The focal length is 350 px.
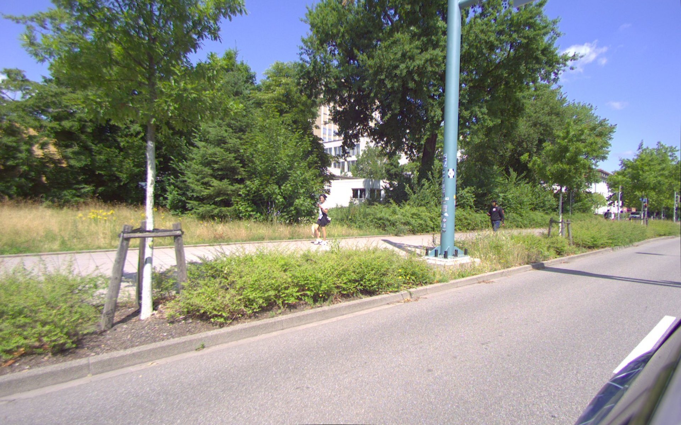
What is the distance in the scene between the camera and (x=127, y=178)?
54.5 feet

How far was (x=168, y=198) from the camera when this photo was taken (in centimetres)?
1810

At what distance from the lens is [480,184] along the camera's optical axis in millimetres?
22046

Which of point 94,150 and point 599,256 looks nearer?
point 599,256

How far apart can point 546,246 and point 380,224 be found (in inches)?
277

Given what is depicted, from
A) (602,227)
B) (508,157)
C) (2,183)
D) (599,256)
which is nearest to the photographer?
(599,256)

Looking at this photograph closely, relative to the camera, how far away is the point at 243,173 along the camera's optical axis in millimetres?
15687

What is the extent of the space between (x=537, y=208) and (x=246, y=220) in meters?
23.8

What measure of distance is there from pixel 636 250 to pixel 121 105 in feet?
58.1

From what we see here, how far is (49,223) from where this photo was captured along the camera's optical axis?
9.71 m

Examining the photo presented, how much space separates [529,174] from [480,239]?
2479 centimetres

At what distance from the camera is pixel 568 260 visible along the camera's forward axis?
10712 mm

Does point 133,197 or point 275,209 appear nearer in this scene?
point 275,209

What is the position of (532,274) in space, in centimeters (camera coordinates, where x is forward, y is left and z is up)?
(826, -461, -149)

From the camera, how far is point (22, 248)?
8038 mm

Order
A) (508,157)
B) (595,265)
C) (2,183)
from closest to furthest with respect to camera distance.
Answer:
(595,265)
(2,183)
(508,157)

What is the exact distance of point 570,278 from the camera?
7.83 m

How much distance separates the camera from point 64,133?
69.2ft

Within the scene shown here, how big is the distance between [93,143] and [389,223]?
16.4 meters

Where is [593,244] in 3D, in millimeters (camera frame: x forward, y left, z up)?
(13441, -9842, -1309)

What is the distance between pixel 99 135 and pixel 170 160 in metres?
4.52

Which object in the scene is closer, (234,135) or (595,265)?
(595,265)

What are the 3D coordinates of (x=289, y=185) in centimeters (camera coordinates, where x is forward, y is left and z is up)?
(1484, 196, 93)
